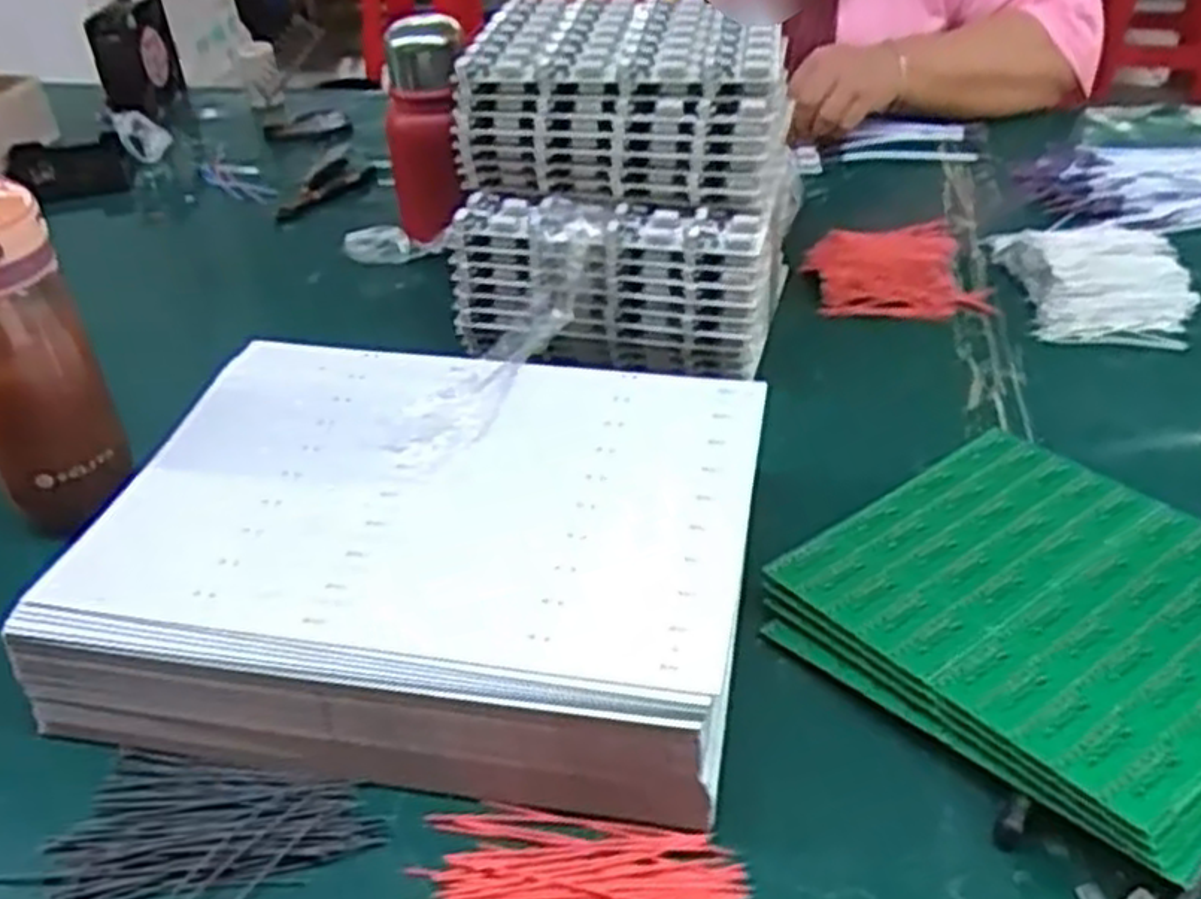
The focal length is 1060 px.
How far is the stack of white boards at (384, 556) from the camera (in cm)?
55.8
